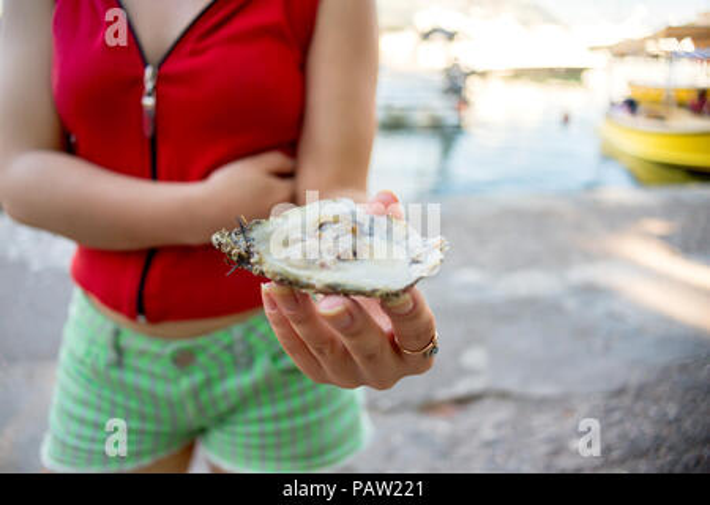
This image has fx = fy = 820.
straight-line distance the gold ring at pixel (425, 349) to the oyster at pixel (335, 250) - 2.6 inches.
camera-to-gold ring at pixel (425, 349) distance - 15.6 inches.
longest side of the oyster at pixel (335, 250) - 4.5 inches.
